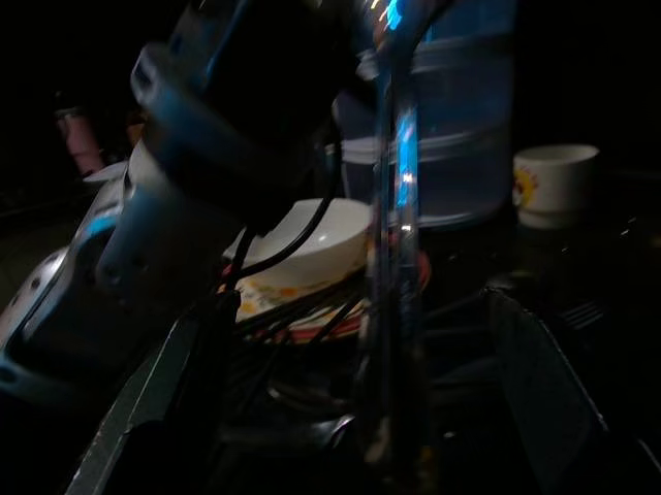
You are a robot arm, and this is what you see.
Operator: between the point at x=554, y=193 and the point at x=176, y=186 which is further from camera
Robot: the point at x=554, y=193
Operator: Find which of the point at x=439, y=35 and the point at x=138, y=231 lies farther from the camera.
Robot: the point at x=439, y=35
Operator: Which is nearer to the camera, would you say: the point at x=471, y=259 or the point at x=190, y=327?
Robot: the point at x=190, y=327
Operator: How far does the point at x=559, y=388 lie from the point of view of this shot?
Robot: 7.4cm
Operator: What is the Euclidean distance between the point at x=554, y=193 and the point at x=190, y=327?
Robot: 45.9cm
